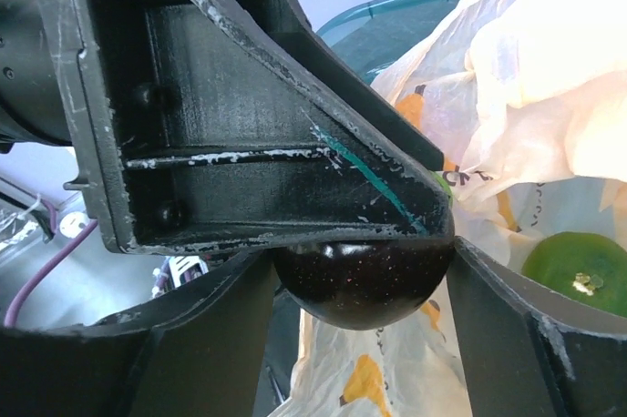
Operator: To slide the green fruit @ 580,264 away from the centre of the photo, which side of it should I push, right or left?
Robot: Left
Operator: A point further along the ray from the green fruit @ 580,264 past the dark purple fruit @ 360,284 lies on which side of the dark purple fruit @ 360,284, right or left?
Robot: Left
Operator: If a depth map placed the green fruit @ 580,264 at the distance where the dark purple fruit @ 360,284 really is, would the mapped distance for the green fruit @ 580,264 be too high or too low?
Robot: Too low
